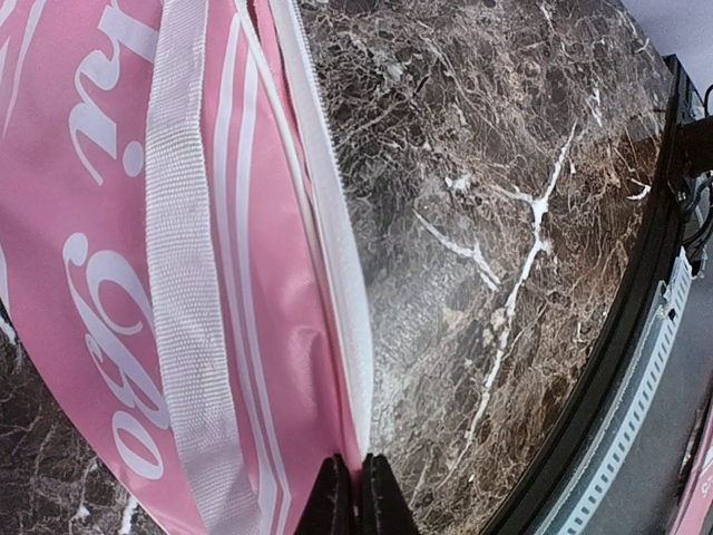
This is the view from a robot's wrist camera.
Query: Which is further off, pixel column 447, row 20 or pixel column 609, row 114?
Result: pixel column 609, row 114
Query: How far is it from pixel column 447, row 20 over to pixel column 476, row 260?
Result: approximately 0.174 meters
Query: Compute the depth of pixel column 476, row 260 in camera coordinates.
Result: approximately 0.219 meters
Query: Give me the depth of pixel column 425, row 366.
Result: approximately 0.204 meters
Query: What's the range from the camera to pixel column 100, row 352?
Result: approximately 0.142 meters
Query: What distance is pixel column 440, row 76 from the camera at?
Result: approximately 0.222 meters
